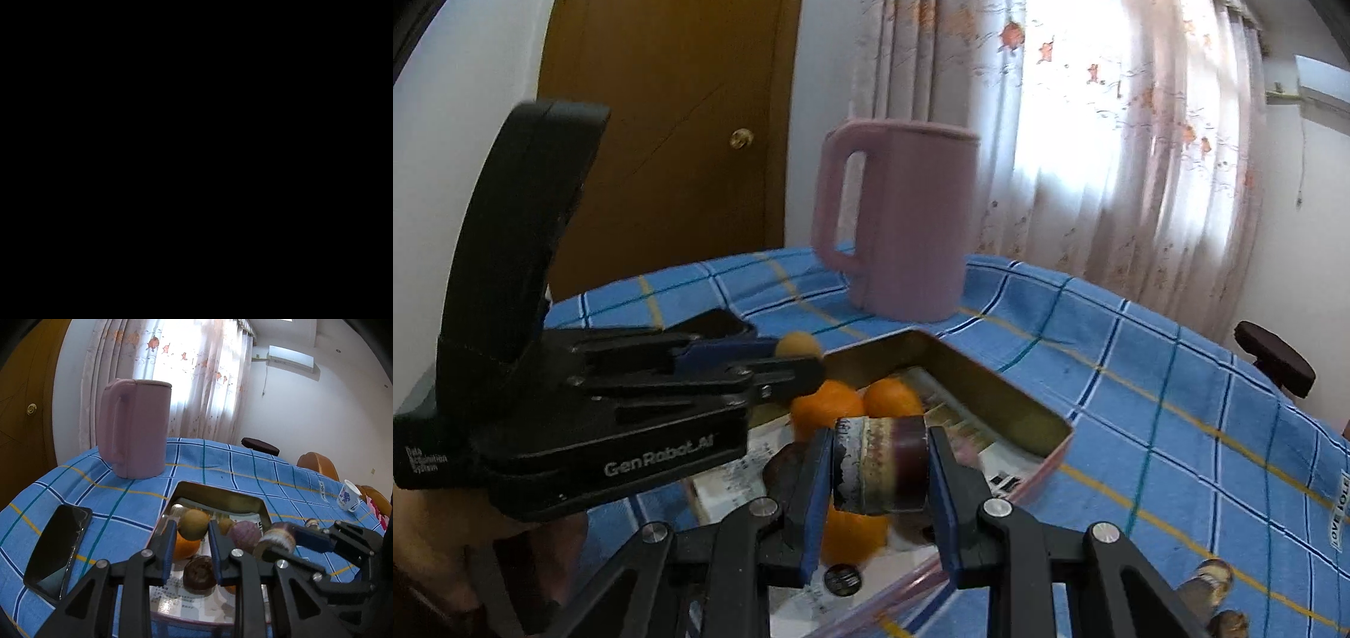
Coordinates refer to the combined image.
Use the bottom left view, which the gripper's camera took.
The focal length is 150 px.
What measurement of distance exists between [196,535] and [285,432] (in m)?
2.677

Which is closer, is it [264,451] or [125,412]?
[125,412]

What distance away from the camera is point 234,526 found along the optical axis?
172 mm

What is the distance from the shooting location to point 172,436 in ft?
4.090

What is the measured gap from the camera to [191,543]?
161 millimetres

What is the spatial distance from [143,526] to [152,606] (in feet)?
0.378

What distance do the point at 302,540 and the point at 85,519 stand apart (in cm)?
26.9

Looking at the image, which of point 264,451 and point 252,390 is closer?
point 264,451

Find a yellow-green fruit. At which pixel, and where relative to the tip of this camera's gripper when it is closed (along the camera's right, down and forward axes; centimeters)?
[194, 524], offset (0.2, -0.6, -1.8)

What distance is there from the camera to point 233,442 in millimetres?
2417

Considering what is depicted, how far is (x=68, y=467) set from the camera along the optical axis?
24.4cm

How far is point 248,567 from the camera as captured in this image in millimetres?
65

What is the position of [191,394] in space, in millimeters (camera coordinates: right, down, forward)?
(-7, -858, 1210)

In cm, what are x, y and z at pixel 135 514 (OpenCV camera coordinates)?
(-8.8, 4.3, 22.0)

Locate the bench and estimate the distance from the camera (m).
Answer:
(260, 446), 1.915 m

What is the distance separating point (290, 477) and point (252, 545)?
0.385 meters

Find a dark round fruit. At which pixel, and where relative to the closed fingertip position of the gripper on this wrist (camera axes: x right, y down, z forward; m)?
(199, 574), offset (0.008, 0.053, 0.002)

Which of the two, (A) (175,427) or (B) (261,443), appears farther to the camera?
(B) (261,443)

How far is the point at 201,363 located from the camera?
1.039 m

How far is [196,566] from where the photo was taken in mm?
138
